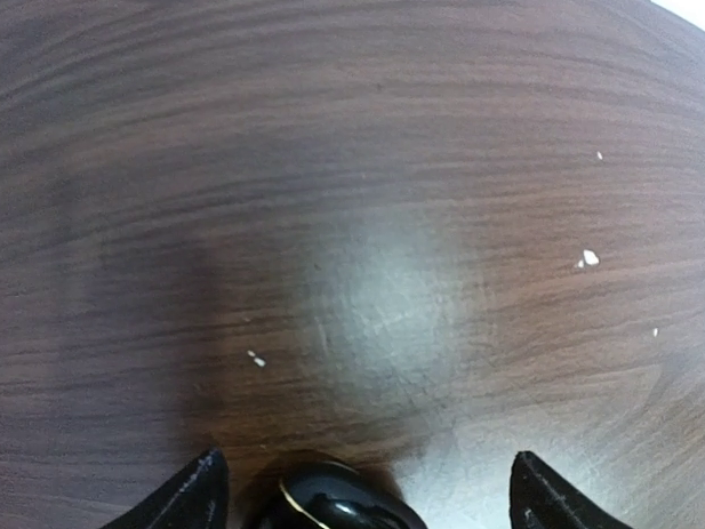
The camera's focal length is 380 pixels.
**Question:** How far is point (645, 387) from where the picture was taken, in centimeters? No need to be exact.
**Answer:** Around 13 cm.

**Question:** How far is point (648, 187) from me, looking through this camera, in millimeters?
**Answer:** The camera is 145 mm from point (648, 187).

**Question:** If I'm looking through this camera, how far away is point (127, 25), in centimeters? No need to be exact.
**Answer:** 11 cm or so.

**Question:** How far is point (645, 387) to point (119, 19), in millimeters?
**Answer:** Roughly 270 mm.

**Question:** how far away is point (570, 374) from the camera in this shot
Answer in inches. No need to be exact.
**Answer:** 5 in, roughly.

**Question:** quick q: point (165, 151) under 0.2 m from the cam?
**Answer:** yep

